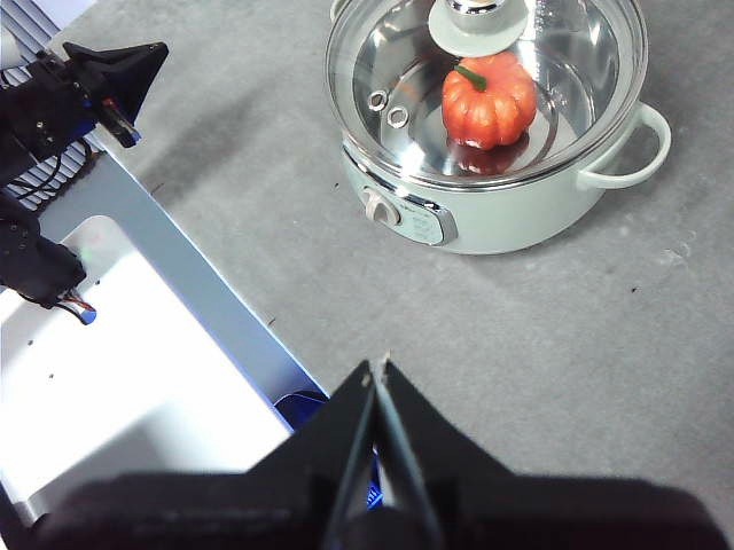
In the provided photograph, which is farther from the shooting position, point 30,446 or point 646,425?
point 30,446

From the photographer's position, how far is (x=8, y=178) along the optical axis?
0.436 meters

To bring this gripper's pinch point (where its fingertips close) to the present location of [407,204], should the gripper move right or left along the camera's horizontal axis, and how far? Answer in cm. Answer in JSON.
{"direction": "right", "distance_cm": 2.5}

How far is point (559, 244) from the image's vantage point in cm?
47.4

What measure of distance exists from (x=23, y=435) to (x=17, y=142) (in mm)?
284

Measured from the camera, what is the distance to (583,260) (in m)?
0.464

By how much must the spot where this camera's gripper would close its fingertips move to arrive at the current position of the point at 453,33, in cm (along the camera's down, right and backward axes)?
(-19.8, 5.5, -23.8)

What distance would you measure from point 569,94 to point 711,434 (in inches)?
12.05

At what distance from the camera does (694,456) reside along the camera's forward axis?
0.393 metres

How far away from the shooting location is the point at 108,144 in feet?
2.050

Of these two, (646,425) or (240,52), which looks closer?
(646,425)

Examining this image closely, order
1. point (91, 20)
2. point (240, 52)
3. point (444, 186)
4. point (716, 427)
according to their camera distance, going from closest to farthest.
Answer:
1. point (444, 186)
2. point (716, 427)
3. point (240, 52)
4. point (91, 20)

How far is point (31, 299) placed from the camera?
526mm

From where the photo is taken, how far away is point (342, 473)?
0.079m

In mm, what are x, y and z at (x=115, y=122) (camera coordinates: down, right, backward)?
(-141, -242, -483)

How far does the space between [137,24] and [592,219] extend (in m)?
0.625

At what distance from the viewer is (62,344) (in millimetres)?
533

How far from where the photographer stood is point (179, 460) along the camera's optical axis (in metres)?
0.466

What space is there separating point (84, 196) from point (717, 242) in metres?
1.646

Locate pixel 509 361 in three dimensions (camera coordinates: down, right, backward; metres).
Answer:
(0.076, 0.115, -0.446)

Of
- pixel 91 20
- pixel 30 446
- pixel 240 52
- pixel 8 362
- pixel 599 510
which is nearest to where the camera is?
pixel 599 510

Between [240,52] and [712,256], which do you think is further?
[240,52]

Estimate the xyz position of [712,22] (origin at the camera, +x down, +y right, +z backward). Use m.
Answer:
(-0.256, 0.342, -0.524)

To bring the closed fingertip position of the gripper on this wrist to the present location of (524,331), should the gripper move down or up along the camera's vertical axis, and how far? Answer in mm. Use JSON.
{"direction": "down", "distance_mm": 25}

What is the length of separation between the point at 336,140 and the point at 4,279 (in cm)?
34.8

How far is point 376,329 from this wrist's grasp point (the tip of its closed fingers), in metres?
0.346

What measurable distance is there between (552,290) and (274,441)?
0.914 feet
